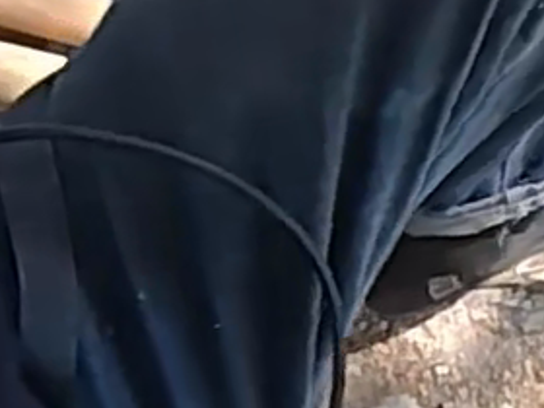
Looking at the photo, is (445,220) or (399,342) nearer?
(445,220)

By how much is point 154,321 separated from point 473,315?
0.392 meters

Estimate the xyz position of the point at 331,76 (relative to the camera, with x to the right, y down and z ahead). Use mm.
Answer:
(21, -46, 438)

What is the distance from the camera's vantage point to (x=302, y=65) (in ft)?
1.454

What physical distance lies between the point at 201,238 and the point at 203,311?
3.3 centimetres

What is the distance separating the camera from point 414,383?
85.6 centimetres

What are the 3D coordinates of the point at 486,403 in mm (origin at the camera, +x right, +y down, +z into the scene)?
(147, 137, 833)

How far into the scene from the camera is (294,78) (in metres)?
0.446

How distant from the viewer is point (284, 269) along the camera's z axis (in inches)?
19.33

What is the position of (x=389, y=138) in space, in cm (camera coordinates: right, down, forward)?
(4.3, -2.4, 44.3)

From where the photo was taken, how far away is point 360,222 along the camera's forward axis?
0.463m

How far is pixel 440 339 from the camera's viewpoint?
2.797ft

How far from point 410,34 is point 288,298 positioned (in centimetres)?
13.0

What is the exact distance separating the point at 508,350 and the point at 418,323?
66mm

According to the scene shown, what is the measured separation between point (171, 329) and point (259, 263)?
47mm

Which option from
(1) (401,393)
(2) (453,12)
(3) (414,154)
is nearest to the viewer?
(2) (453,12)

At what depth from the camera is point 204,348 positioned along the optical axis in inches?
19.92

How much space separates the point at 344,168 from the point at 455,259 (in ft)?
1.003

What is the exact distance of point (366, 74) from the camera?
43.3 cm

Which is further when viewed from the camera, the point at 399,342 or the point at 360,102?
the point at 399,342

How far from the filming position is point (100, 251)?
0.540 metres

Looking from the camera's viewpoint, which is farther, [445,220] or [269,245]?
[445,220]

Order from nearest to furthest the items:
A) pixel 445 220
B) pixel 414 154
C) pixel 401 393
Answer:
pixel 414 154 < pixel 445 220 < pixel 401 393
